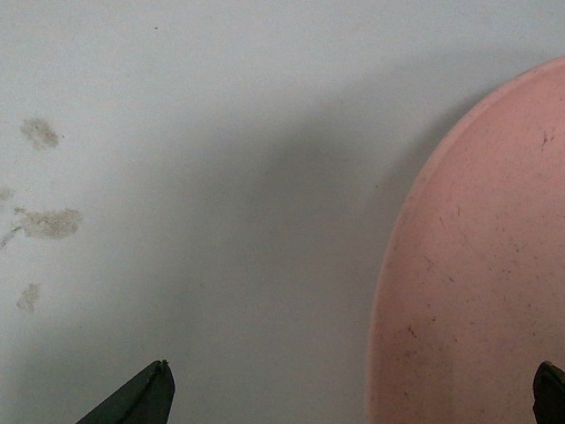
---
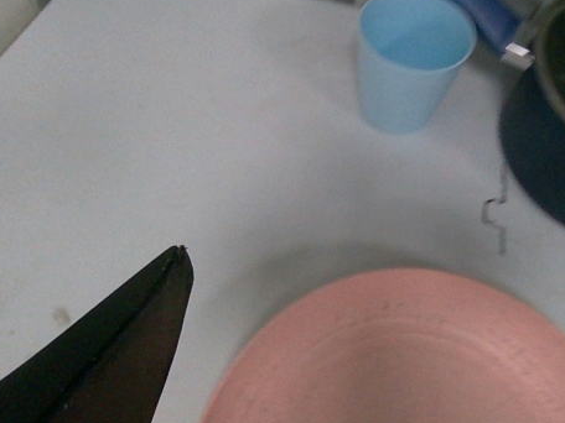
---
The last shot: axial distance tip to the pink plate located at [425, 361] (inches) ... 4.2
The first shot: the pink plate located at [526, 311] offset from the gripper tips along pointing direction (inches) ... 1.2
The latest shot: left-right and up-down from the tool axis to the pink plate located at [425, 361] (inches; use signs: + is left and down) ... (-1.7, +7.1)
